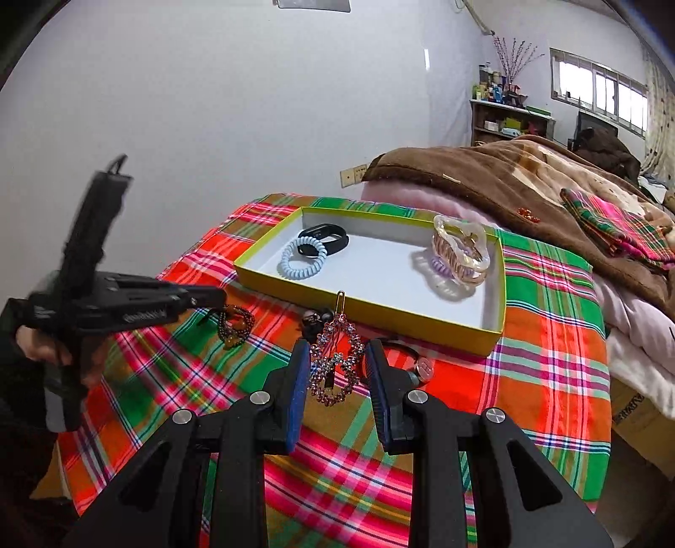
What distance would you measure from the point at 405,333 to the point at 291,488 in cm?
15.4

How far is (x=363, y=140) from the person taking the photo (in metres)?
1.191

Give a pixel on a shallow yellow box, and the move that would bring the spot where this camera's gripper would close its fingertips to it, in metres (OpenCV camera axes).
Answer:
(405, 314), offset (0.054, -0.012, 0.070)

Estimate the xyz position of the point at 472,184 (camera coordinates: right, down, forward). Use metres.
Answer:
(0.279, -0.201, 0.448)

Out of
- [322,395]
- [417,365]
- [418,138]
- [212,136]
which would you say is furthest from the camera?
[418,138]

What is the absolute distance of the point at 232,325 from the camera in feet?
0.786

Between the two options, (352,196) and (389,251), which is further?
(352,196)

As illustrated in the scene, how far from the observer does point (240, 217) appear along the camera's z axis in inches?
17.74

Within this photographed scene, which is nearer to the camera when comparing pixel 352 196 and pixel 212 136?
pixel 212 136

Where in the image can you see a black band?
(314, 232)

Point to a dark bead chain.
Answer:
(234, 325)

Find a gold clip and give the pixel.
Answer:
[338,363]

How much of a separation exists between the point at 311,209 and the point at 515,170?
1.899ft

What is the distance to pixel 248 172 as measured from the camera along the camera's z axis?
0.925 metres

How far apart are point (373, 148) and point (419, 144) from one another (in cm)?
43.1

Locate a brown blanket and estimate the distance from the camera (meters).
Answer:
[527, 186], 0.491 meters

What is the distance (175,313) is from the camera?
14.9cm

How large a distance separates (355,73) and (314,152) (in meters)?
0.473

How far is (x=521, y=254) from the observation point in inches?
11.00

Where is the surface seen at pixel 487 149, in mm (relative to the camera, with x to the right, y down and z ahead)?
(450, -395, 598)

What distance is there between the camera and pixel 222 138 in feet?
2.569

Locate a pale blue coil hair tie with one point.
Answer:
[295,264]

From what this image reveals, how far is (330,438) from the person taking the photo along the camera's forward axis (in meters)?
0.160
